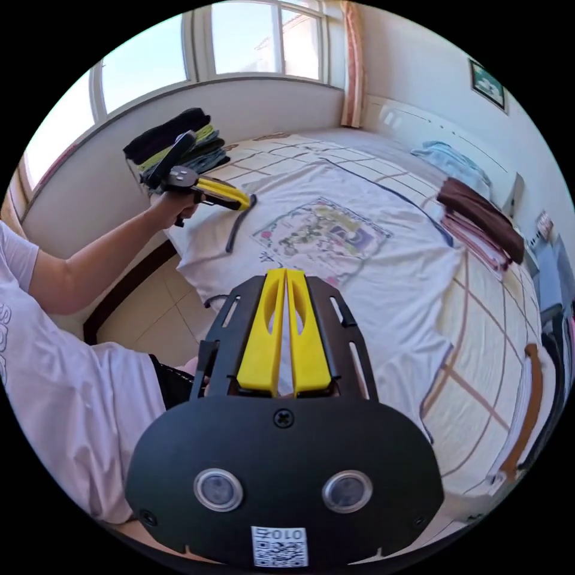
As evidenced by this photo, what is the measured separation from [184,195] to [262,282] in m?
0.29

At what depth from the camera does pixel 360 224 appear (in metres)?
0.31

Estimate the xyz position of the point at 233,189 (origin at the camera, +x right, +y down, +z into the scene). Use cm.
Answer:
(-11.5, -21.8, 30.1)

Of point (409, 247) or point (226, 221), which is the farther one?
point (226, 221)

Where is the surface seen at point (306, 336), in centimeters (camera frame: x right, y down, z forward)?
(0.9, 2.0, 7.6)

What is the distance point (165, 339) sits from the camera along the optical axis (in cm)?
80.4

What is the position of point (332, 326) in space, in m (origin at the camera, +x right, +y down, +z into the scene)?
(0.022, 0.016, 0.080)

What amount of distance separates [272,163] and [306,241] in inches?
18.75

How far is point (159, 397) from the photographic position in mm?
170

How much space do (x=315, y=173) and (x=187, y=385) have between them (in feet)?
2.10

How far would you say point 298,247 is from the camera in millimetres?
281

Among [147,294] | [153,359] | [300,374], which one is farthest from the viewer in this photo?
[147,294]

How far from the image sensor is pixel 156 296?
37.60 inches

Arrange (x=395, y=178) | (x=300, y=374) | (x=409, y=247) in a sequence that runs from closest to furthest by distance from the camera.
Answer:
(x=300, y=374) < (x=409, y=247) < (x=395, y=178)

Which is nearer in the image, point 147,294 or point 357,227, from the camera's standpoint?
point 357,227

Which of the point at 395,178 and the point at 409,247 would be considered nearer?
the point at 409,247

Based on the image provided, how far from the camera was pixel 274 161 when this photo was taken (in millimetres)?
542

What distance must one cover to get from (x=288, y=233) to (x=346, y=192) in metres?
0.24

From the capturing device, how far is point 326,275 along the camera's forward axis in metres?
0.25

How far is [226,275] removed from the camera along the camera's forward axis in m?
0.29

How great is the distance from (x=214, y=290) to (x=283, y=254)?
6.17 inches

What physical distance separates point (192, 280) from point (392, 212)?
0.52 metres

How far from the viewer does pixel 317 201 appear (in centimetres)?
35.6
